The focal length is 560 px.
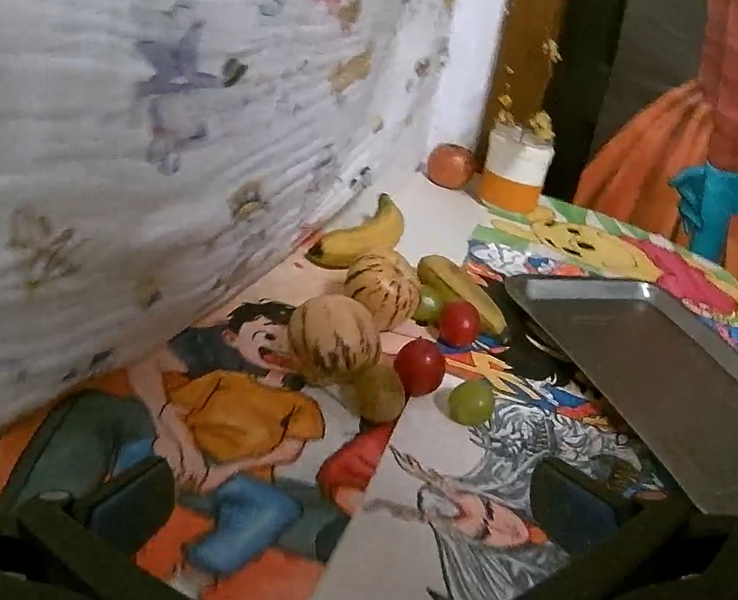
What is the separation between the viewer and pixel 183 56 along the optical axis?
0.207 meters

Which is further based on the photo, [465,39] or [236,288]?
[465,39]

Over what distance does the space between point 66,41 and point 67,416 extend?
0.541 feet

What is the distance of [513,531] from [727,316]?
0.433 m

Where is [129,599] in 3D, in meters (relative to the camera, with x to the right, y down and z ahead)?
(-0.031, 0.038, 0.060)

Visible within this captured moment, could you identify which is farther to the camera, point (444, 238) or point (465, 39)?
point (465, 39)

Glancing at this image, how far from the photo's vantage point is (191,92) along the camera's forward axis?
0.221 m

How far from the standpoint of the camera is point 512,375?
0.361 meters

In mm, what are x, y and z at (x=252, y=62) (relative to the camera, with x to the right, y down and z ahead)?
(-56, -117, 253)

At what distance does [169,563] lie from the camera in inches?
7.27

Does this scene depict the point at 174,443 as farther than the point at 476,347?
No

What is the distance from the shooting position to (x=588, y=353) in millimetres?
411

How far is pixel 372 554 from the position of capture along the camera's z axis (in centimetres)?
21.0

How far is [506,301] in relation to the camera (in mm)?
463

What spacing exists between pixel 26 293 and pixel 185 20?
0.124m

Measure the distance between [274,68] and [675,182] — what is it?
0.857 meters

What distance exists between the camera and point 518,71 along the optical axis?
71.1 centimetres
